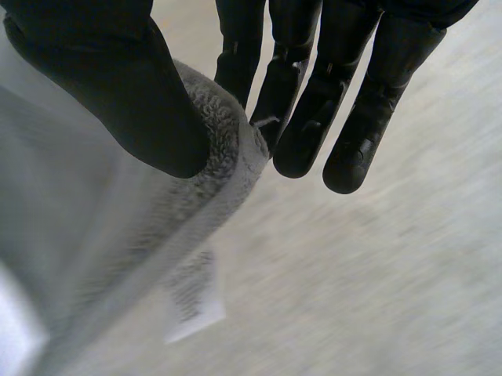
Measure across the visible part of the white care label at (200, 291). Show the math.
Actual size: about 9.1 cm
Edge pixels: (167, 297), (219, 288)
Apparent size = sqrt((219 - 167)^2 + (297 - 288)^2) = 53 px
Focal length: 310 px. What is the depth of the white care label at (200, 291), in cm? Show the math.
Depth = focal length * actual size / apparent size = 310 * 9.1 / 53 = 53.2 cm
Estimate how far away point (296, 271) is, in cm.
53.2
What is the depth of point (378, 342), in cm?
48.5
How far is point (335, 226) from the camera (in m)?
0.55
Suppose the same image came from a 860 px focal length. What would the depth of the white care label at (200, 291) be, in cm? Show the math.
Depth = focal length * actual size / apparent size = 860 * 9.1 / 53 = 147.7 cm
